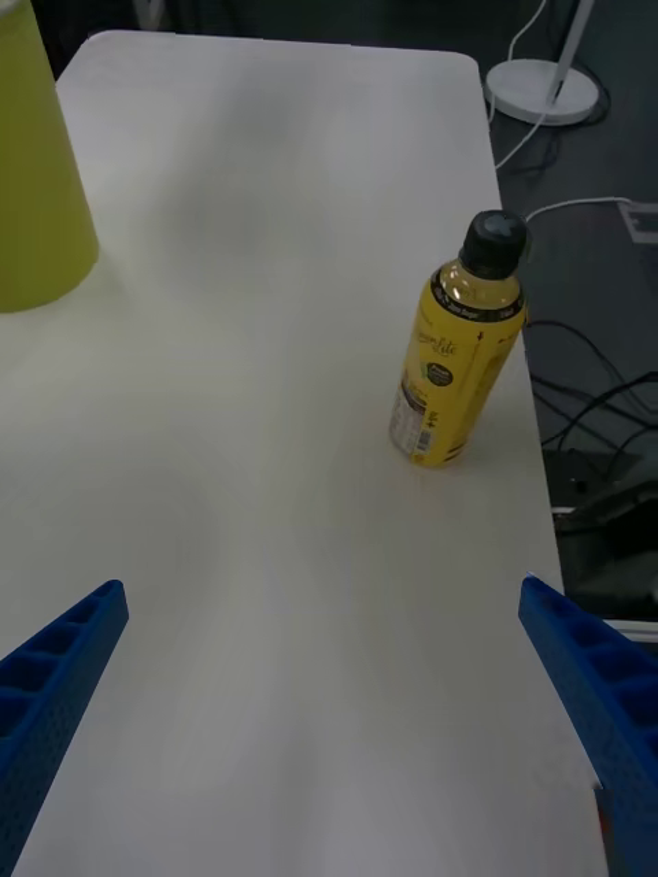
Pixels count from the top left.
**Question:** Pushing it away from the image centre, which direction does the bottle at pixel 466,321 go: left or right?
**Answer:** right

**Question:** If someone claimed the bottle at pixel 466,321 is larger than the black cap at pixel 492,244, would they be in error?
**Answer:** no

